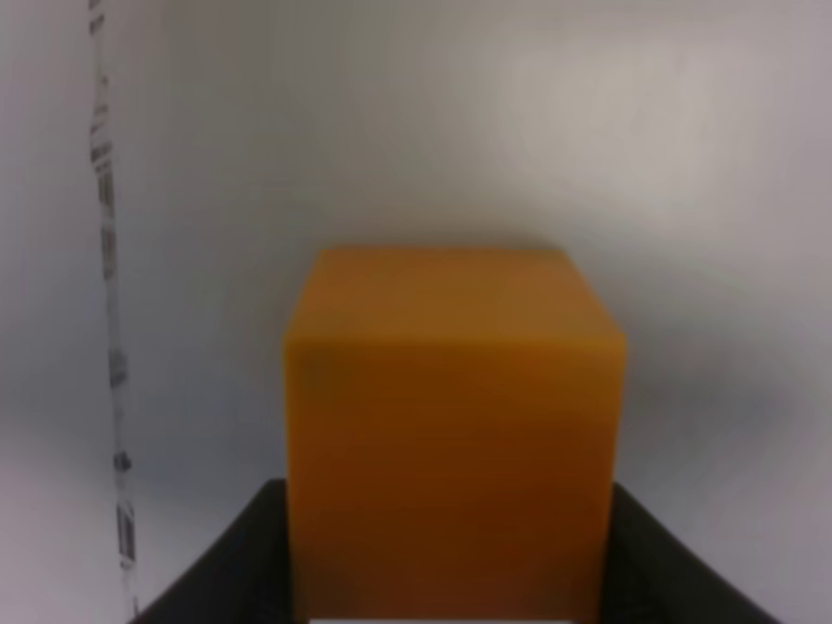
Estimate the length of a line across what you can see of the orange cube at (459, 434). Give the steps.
Real size ~ 4.0 cm
Opposite edges: (287, 431), (616, 437)
Size in the image = sqrt((616 - 287)**2 + (437 - 431)**2) = 329 px
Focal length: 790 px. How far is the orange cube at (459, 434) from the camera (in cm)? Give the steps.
Distance = focal length * real size / size in the image = 790 * 4.0 / 329 = 9.6 cm
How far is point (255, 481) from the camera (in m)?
0.158
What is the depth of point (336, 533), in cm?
10.0
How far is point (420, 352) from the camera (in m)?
0.093
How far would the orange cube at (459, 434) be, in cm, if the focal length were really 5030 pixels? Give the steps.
Distance = focal length * real size / size in the image = 5030 * 4.0 / 329 = 61.2 cm
